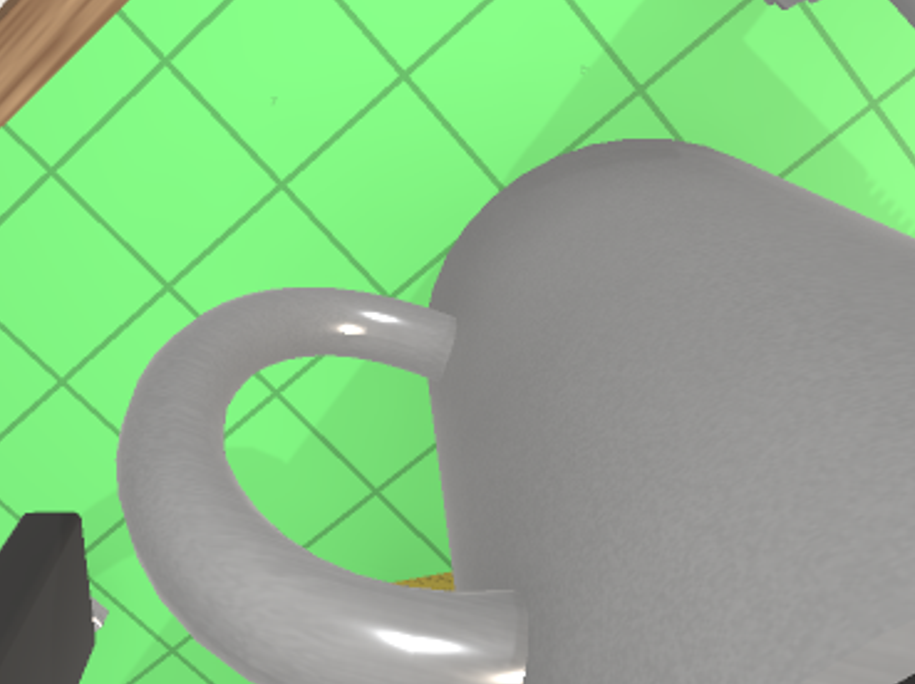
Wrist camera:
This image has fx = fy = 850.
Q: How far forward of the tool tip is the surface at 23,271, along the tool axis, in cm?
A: 6.4
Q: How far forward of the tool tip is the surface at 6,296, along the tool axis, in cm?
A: 6.4
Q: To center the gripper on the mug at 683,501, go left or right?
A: right
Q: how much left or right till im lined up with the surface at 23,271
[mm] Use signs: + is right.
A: -69
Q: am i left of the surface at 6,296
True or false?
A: false
